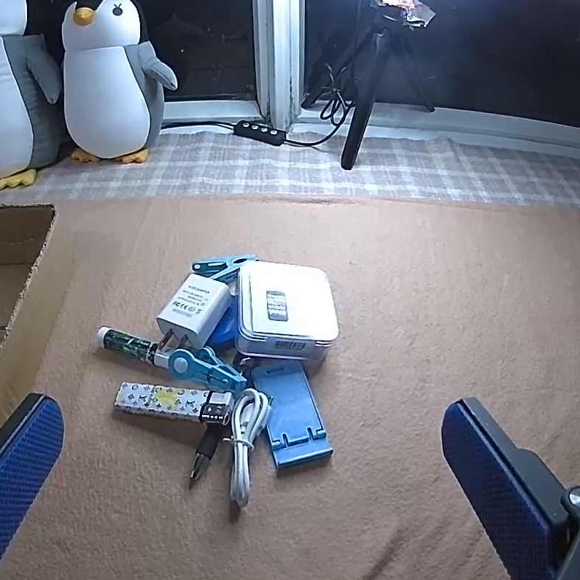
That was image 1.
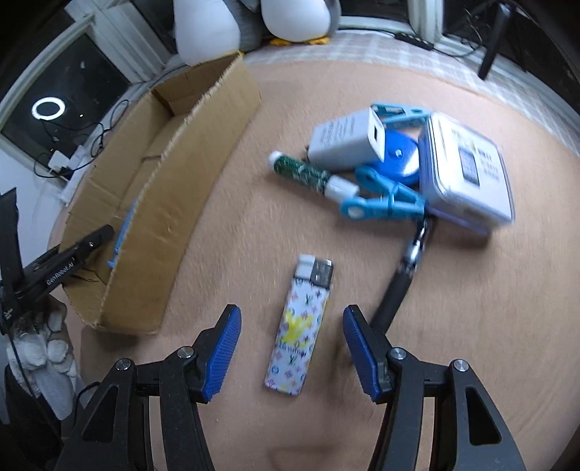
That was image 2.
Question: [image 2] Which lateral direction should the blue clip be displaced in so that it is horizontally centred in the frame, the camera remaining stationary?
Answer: left

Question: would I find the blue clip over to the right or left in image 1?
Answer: left

